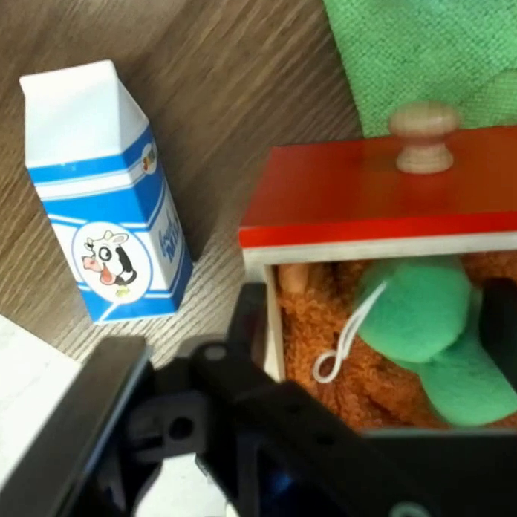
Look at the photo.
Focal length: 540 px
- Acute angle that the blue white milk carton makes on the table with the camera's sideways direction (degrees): 77
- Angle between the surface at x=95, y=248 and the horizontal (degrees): 0
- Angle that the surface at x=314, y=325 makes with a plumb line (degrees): 77
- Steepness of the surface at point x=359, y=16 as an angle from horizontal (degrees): 2
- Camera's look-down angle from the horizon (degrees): 57
